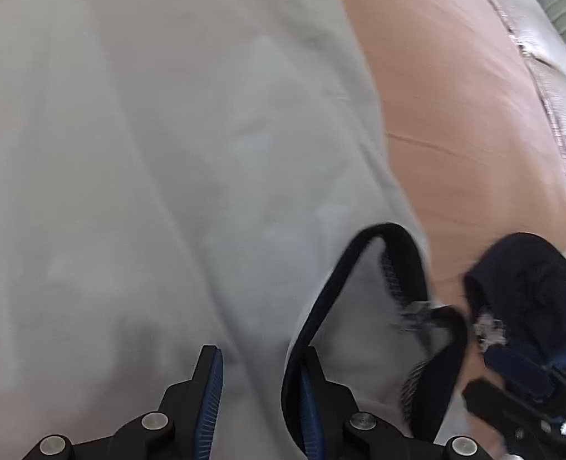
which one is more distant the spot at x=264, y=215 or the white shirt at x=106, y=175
spot at x=264, y=215

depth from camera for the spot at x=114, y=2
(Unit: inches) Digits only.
6.1

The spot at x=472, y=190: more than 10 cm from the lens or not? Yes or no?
yes

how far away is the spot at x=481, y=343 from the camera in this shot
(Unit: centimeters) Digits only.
23.7

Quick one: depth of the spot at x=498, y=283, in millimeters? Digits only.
250

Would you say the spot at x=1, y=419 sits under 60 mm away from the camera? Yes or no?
no

